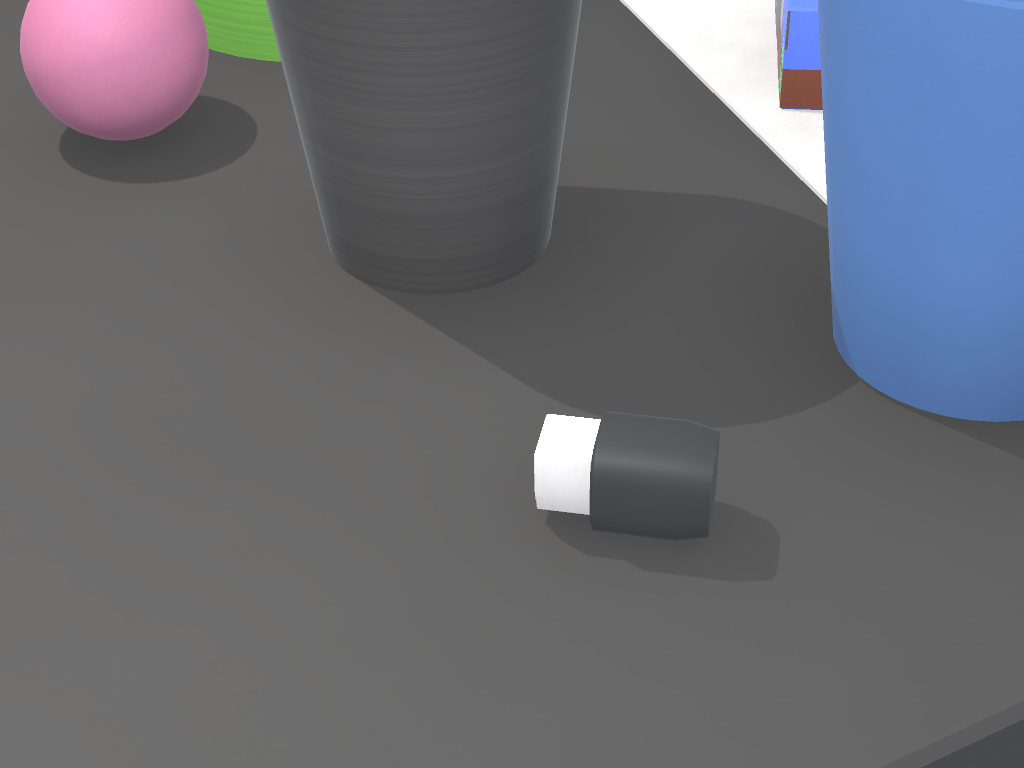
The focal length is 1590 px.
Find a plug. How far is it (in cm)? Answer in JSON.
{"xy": [629, 473], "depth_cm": 29.4}
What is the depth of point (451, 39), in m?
0.329
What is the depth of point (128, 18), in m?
0.408
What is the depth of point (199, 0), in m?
0.479
